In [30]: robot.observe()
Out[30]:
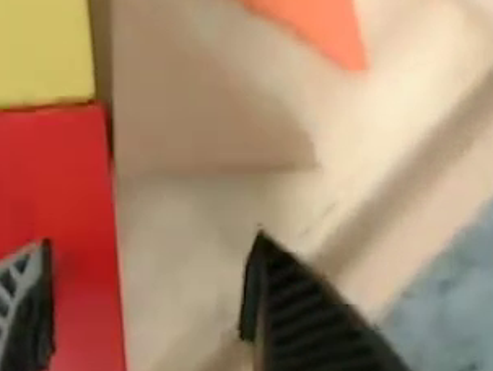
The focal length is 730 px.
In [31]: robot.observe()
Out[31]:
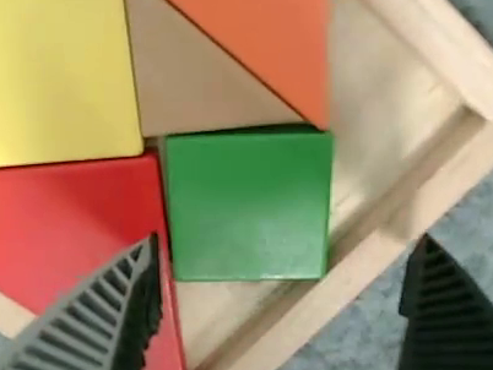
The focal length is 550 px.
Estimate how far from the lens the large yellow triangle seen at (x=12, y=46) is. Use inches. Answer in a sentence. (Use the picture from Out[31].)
The camera is 4.3 inches from the large yellow triangle seen at (x=12, y=46).

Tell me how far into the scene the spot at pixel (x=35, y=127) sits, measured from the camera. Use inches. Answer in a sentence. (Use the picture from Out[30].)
The depth is 4.6 inches.

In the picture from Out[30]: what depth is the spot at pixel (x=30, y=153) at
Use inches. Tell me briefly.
Around 4.7 inches.

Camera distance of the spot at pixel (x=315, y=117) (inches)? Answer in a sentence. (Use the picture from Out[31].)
The depth is 4.7 inches.

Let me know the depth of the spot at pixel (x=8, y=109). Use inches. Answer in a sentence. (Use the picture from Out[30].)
It's roughly 4.6 inches from the lens.

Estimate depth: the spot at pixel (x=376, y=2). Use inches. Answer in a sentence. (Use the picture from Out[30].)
It's 5.0 inches away.

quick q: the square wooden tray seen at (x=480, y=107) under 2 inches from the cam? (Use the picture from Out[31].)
No

